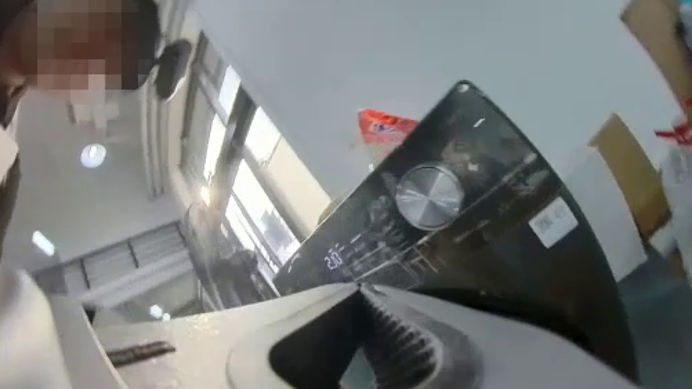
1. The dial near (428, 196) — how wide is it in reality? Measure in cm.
About 6.6 cm.
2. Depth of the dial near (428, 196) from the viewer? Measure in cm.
About 19.9 cm.
